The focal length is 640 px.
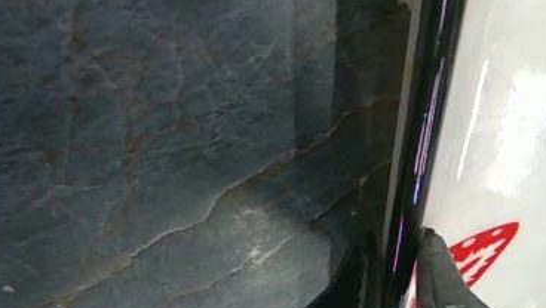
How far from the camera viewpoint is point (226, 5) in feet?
0.314

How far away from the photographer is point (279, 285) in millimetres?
150

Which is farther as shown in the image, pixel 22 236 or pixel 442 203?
pixel 442 203

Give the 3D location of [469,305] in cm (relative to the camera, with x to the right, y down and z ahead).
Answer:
(3.0, 2.3, 9.4)

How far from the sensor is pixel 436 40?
0.111 meters

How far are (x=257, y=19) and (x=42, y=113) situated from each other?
1.29 inches

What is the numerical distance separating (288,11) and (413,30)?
24 mm

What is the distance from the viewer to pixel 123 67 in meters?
0.097

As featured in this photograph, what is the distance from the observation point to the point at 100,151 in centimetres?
10.6

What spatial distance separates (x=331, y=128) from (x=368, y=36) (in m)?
0.020

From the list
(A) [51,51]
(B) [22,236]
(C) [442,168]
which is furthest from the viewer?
(C) [442,168]

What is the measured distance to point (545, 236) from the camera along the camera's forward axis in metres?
0.185

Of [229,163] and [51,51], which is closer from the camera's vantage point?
[51,51]

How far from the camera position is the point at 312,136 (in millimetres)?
121

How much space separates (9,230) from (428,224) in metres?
0.088

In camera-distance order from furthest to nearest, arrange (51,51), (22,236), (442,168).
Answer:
(442,168) > (22,236) > (51,51)

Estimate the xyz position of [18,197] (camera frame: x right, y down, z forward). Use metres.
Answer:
(-0.037, 0.007, 0.107)

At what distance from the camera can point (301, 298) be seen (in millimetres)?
158

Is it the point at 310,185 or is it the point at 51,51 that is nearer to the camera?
the point at 51,51

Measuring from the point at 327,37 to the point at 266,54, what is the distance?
10 mm

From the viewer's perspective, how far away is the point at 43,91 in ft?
0.314

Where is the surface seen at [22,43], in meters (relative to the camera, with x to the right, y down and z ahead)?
(-0.031, -0.014, 0.090)

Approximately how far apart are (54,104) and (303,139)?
42 millimetres
